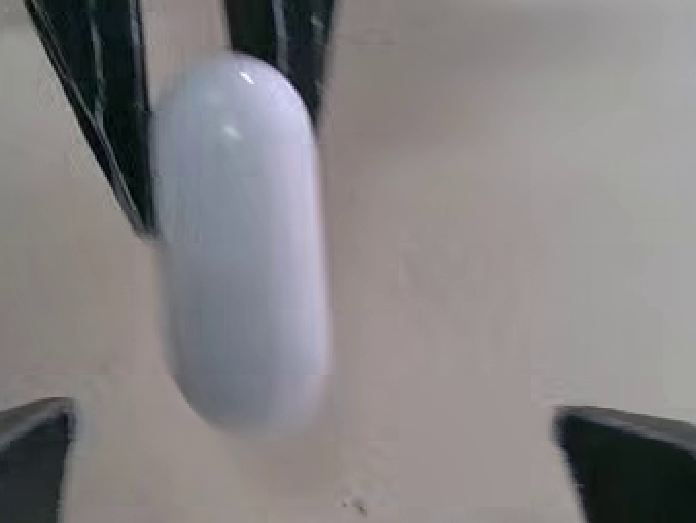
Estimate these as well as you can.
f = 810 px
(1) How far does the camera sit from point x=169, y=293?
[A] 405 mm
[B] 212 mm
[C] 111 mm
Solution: [C]
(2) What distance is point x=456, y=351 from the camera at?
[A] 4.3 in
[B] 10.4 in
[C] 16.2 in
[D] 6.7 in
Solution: [D]
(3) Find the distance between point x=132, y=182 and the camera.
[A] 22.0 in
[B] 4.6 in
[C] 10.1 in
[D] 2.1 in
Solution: [B]
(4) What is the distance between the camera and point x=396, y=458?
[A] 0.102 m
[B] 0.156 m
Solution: [B]
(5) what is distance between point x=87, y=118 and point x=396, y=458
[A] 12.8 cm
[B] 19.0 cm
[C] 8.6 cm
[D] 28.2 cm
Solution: [C]
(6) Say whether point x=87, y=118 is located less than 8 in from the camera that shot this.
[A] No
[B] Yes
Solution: [B]
